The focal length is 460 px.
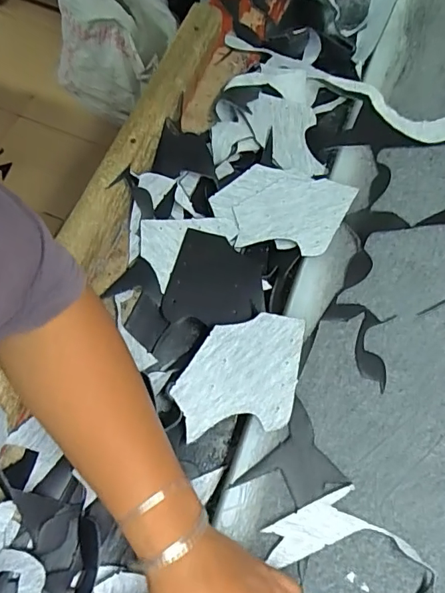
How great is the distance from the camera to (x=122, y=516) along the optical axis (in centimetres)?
30.5

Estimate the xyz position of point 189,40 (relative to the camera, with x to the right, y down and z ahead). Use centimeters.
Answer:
(-4.0, -30.1, 53.0)

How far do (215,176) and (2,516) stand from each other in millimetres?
376

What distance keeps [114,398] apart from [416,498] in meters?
0.271

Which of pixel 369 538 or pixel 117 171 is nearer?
pixel 369 538

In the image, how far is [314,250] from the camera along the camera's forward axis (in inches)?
18.88

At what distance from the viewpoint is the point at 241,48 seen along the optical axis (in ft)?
1.937

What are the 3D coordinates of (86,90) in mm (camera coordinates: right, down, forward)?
(-456, -693, 1493)

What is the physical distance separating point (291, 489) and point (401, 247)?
0.899ft

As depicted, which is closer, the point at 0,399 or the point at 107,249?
the point at 0,399

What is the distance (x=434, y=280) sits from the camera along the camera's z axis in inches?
19.03

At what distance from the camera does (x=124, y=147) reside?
1.554ft

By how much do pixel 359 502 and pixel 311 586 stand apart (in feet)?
0.244

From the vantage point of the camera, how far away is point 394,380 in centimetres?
43.5

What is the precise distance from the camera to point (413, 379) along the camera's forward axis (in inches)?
17.24

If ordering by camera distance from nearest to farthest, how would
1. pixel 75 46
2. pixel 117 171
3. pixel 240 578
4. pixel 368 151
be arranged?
pixel 240 578
pixel 117 171
pixel 368 151
pixel 75 46

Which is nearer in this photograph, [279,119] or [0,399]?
[0,399]

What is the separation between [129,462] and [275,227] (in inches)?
11.29

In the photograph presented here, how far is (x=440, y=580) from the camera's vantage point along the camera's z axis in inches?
14.74

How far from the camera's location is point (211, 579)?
0.297m

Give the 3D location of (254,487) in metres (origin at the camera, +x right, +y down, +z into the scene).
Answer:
(0.026, 0.158, 0.383)

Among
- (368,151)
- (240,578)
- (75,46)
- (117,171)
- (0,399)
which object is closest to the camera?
(240,578)

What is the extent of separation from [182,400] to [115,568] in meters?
0.143
